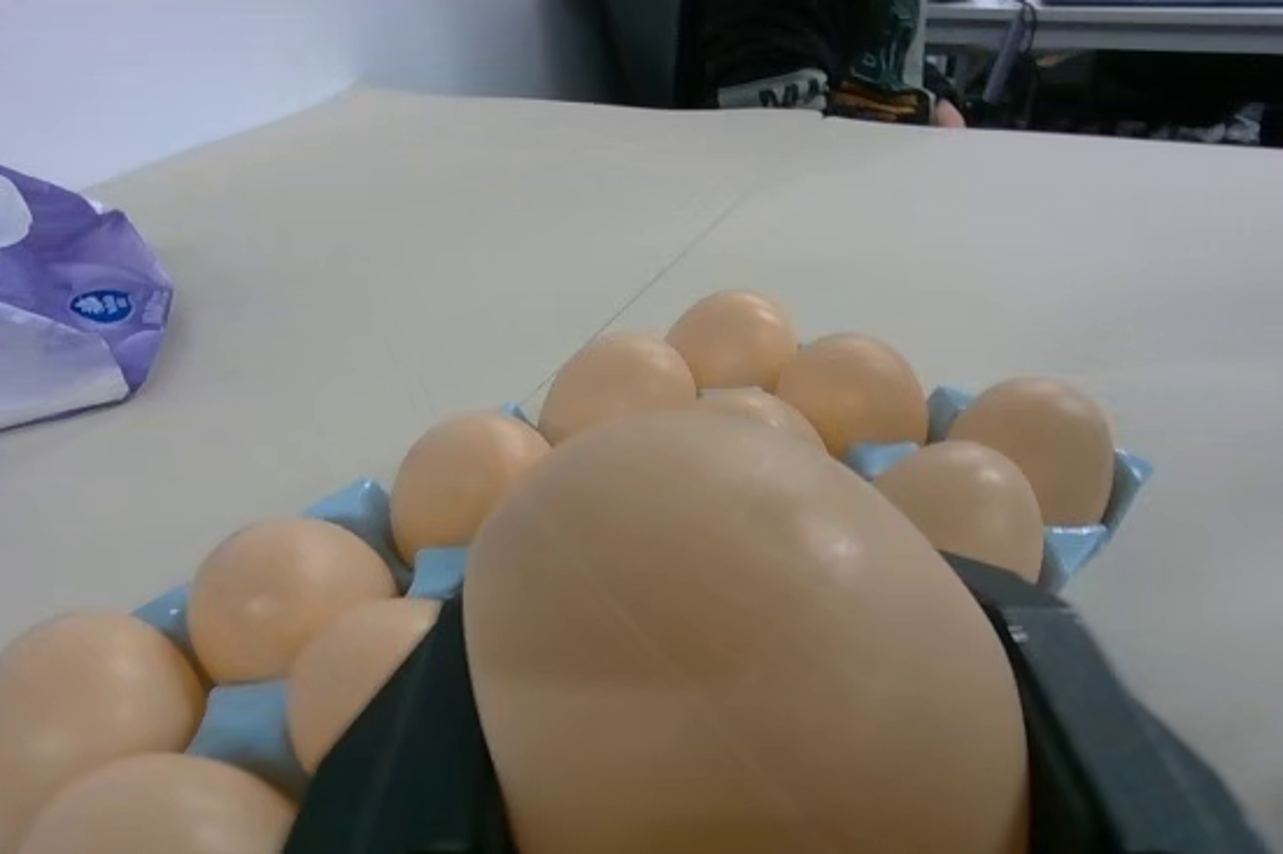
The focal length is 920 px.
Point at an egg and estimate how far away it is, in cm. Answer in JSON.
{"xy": [753, 727], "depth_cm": 6.1}
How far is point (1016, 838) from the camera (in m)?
0.06
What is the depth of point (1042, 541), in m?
0.19
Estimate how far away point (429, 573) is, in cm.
17.0
